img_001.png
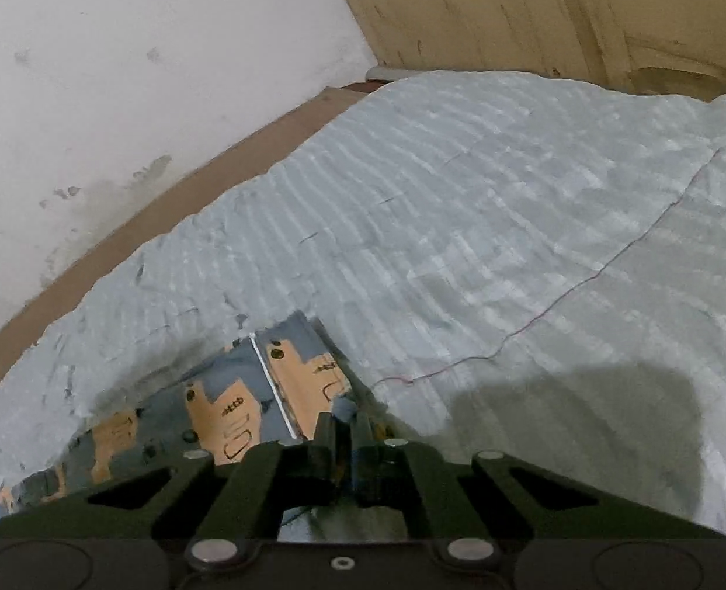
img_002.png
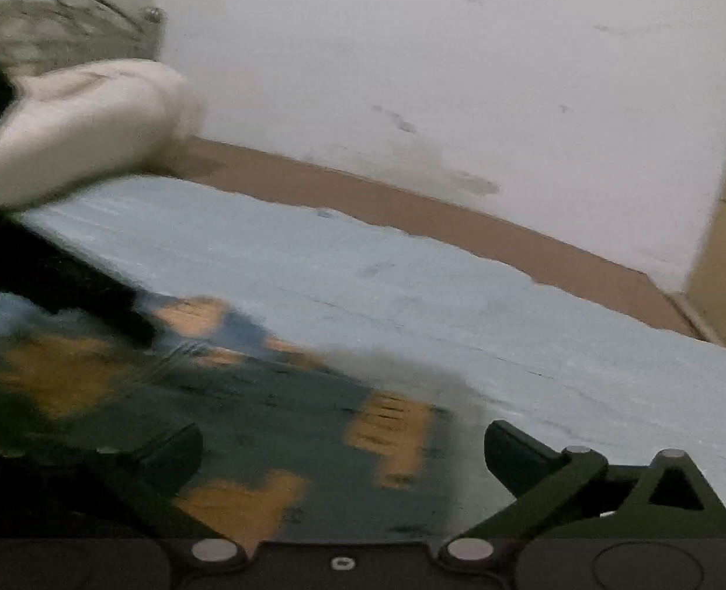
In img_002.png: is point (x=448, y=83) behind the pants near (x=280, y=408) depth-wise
yep
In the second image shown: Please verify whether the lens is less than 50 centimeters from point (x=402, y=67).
nope
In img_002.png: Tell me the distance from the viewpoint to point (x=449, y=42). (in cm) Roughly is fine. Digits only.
123
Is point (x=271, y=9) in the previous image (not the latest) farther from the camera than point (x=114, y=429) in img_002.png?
yep
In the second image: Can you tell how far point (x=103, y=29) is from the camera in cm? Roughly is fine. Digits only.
129
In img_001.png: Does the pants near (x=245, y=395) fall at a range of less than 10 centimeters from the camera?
nope
